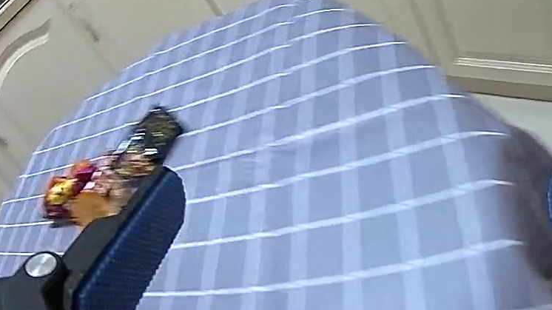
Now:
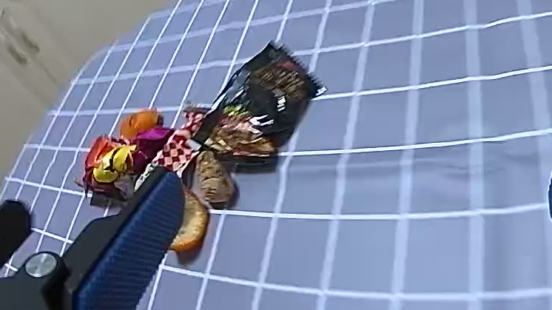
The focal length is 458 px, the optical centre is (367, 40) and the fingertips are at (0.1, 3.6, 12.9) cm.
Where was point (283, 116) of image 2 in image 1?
[162, 148]
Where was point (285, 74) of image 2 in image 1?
[164, 122]
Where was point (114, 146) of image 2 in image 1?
[62, 180]
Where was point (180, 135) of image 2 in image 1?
[102, 170]
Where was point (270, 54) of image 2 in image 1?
[155, 112]
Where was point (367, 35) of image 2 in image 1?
[216, 92]
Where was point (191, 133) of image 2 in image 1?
[109, 167]
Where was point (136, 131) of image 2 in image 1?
[77, 171]
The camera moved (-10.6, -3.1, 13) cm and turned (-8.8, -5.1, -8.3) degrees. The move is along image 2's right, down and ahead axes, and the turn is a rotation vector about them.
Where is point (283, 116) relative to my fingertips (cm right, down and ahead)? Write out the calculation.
Same point in image 1: (162, 148)
Lens distortion: too large to triangulate
Depth ≈ 25.3 cm
Right of the camera ≈ -4.8 cm
Down from the camera ≈ 4.3 cm
From the fingertips = (right, down, depth) - fingertips = (-4.8, 4.3, 25.3) - (0.1, 3.6, 12.9) = (-4.9, 0.7, 12.4) cm
Is that point where the fingertips would close? no
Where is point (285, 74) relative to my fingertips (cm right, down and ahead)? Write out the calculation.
Same point in image 1: (164, 122)
Lens distortion: too large to triangulate
Depth ≈ 27.3 cm
Right of the camera = (x - centre x) · depth / focal length = (285 - 367) · 27.3 / 458 = -4.9 cm
Down from the camera = (y - centre y) · depth / focal length = (74 - 40) · 27.3 / 458 = 2.0 cm
From the fingertips = (right, down, depth) - fingertips = (-4.9, 2.0, 27.3) - (0.1, 3.6, 12.9) = (-5.0, -1.6, 14.4) cm
Is that point where the fingertips would close? no
